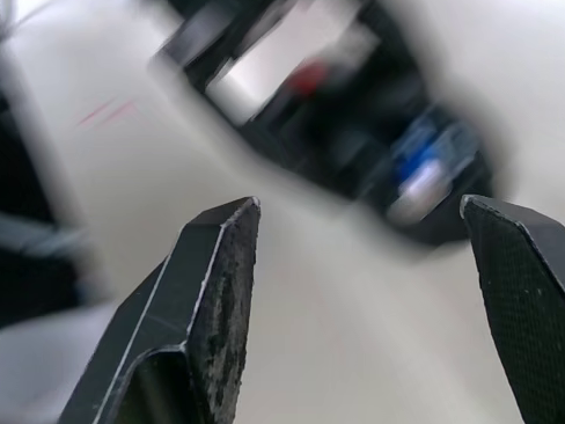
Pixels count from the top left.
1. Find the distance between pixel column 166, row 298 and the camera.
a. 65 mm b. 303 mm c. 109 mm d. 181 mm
a. 65 mm
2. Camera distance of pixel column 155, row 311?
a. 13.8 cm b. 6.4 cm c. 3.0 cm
b. 6.4 cm
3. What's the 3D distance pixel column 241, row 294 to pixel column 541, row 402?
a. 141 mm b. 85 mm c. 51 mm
c. 51 mm
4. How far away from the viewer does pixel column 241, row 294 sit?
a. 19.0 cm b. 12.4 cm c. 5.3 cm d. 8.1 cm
d. 8.1 cm
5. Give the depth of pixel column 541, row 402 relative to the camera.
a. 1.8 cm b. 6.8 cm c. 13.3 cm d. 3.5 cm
b. 6.8 cm
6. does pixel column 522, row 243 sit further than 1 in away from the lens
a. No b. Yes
b. Yes
